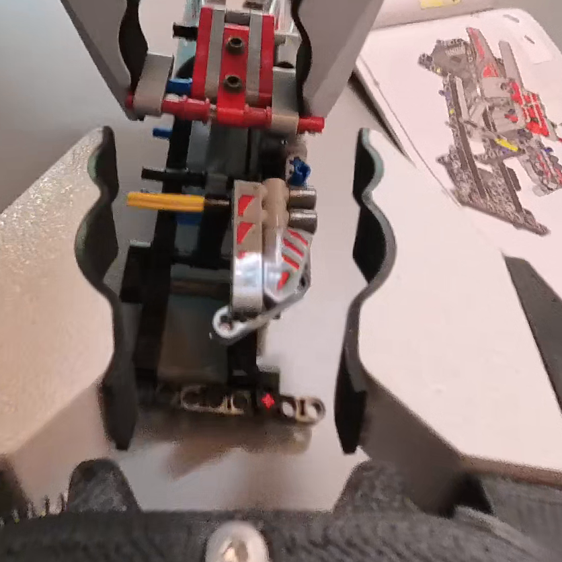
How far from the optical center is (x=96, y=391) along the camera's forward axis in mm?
71

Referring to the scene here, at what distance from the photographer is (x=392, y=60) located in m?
0.287

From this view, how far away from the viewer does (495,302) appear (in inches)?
3.41

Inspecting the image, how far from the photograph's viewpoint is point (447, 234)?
0.321 feet

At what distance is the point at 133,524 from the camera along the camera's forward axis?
56mm

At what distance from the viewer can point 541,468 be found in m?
0.069

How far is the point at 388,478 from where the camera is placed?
0.065 meters

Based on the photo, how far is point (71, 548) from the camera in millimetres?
54

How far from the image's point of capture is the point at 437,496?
74 mm
